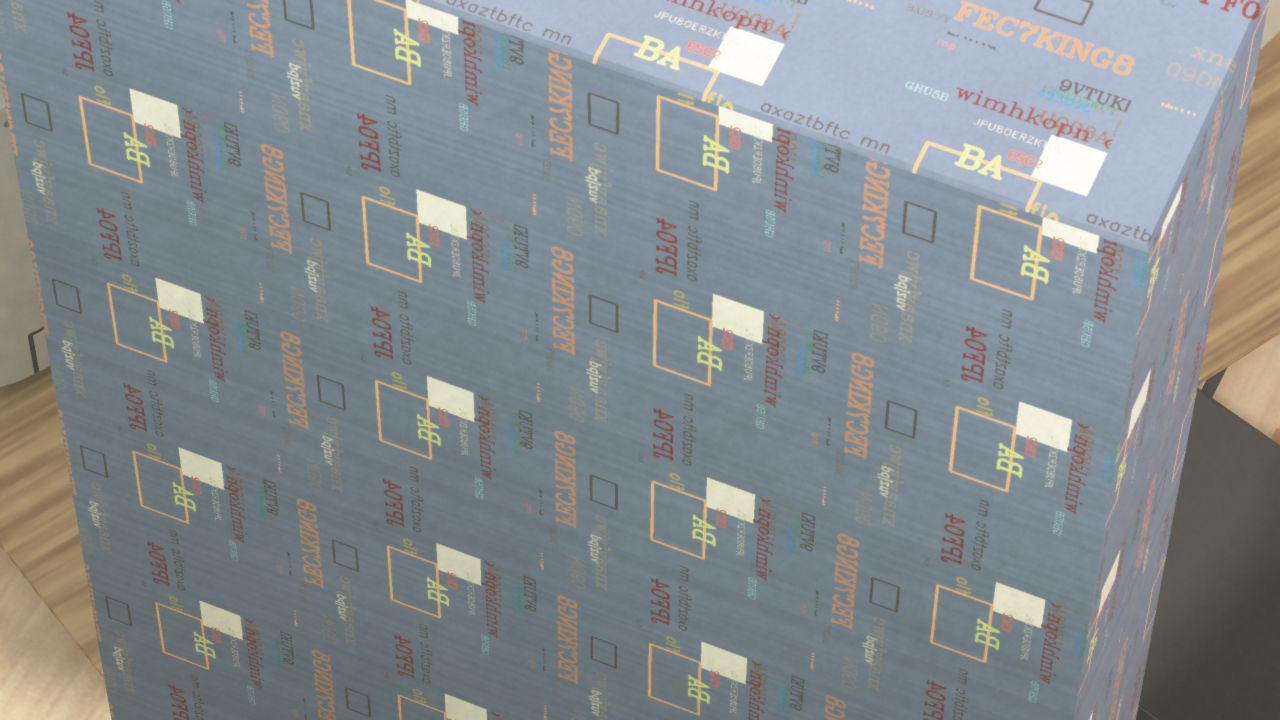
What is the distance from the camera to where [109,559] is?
0.840 metres

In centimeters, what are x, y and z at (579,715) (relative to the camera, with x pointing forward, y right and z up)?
(81.2, -1.1, -6.4)

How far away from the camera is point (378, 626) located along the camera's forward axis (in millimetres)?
818

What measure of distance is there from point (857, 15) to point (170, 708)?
27.4 centimetres

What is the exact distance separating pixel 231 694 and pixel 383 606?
0.064m

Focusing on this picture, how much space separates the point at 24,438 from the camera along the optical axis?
96.2 centimetres

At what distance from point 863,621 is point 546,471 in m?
0.059

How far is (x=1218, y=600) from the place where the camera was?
0.930 m

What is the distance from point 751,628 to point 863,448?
0.066 meters

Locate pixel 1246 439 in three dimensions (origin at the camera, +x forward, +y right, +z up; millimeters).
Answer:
(953, 129, -17)

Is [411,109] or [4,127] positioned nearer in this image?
[411,109]

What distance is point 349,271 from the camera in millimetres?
730

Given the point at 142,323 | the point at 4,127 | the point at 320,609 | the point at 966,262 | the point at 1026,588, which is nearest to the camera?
the point at 966,262

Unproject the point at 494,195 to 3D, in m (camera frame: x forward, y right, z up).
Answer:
(0.696, -0.023, 0.025)

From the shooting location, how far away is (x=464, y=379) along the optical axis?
74.1 centimetres

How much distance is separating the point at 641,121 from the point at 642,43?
0.012 metres

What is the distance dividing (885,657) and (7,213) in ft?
0.821

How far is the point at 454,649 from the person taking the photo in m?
0.812

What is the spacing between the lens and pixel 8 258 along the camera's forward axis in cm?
93.0

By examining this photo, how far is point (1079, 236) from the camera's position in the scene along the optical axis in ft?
2.111

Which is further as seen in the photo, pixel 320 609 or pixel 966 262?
pixel 320 609

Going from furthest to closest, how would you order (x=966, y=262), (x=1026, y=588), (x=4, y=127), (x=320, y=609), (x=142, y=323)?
(x=4, y=127) > (x=320, y=609) > (x=142, y=323) > (x=1026, y=588) > (x=966, y=262)

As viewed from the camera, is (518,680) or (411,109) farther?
(518,680)
